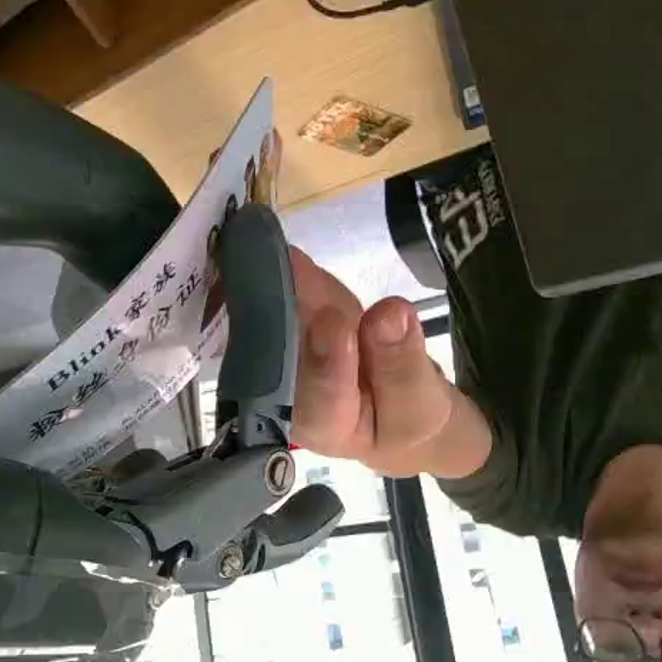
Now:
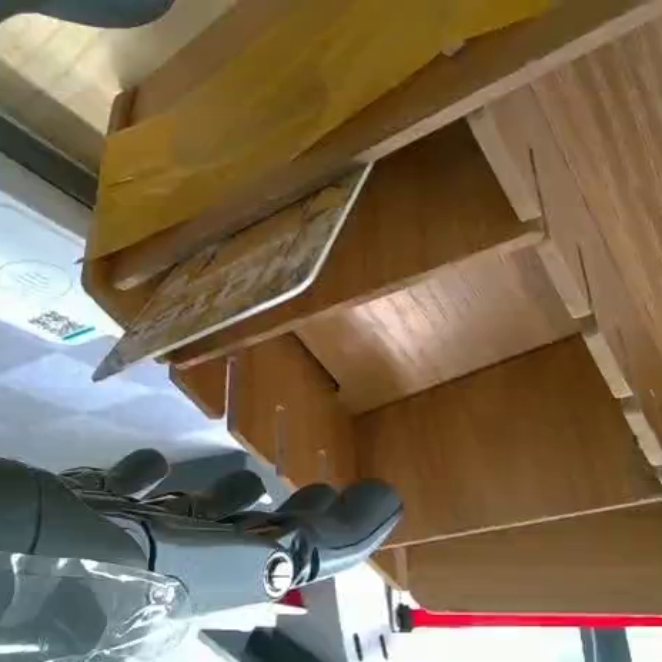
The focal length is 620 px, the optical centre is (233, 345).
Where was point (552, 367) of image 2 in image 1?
out of view
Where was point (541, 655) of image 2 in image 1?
[354, 498]
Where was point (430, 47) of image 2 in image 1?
out of view
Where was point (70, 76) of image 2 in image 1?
out of view
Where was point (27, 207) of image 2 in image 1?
out of view
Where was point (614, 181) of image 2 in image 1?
out of view
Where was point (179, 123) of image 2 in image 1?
out of view
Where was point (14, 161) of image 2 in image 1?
out of view
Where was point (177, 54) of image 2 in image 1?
out of view
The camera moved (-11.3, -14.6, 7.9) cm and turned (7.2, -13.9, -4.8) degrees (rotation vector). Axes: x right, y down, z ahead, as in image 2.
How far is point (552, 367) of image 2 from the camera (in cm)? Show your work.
Same point in image 1: out of view, so can't triangulate
Depth by eye ≈ 19.2 cm
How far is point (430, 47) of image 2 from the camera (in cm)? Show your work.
Same point in image 1: out of view, so can't triangulate
Depth by eye ≈ 10.6 cm
